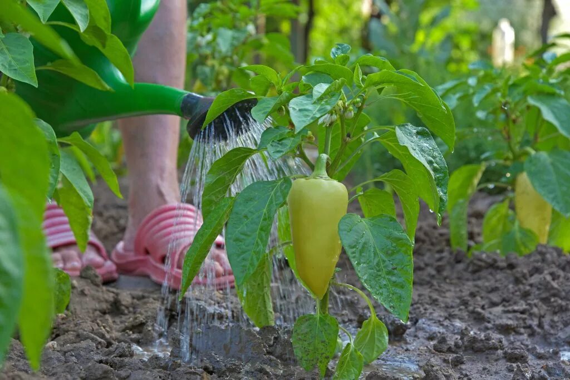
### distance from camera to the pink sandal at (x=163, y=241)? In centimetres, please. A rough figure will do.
166 cm

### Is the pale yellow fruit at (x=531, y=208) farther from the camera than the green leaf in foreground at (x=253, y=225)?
yes

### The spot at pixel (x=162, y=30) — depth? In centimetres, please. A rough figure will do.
176 cm

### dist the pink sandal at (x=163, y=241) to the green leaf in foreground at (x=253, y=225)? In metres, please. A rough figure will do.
0.56 m

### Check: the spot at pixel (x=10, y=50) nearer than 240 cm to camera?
yes

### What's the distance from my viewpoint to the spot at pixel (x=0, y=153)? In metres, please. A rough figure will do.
0.89 m

